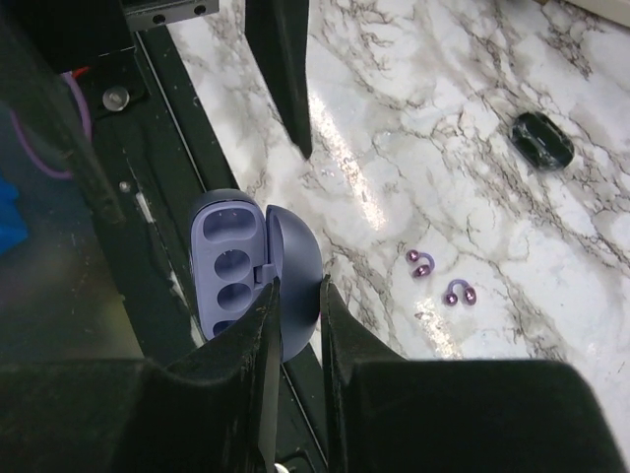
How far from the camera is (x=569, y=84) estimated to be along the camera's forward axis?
1.300 feet

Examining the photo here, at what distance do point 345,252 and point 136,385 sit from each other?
1.181ft

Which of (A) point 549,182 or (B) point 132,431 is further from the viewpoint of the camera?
(A) point 549,182

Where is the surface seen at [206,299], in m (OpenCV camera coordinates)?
(-0.042, 0.023, 0.144)

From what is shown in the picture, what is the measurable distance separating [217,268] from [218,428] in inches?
3.62

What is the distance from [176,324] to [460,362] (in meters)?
0.399

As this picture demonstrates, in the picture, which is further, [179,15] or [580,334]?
[580,334]

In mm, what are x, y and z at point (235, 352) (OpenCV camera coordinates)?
(-17, 24, 82)

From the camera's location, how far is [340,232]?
39.4 cm

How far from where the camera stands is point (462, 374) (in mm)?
33

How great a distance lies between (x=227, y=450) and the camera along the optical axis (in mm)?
61

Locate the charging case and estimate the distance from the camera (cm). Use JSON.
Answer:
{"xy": [231, 261], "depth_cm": 14.4}

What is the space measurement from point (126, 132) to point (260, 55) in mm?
304

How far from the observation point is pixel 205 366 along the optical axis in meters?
0.073

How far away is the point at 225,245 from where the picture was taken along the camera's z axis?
13.8 cm

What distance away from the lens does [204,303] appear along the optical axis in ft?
0.475

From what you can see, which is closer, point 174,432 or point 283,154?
point 174,432

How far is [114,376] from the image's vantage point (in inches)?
1.30
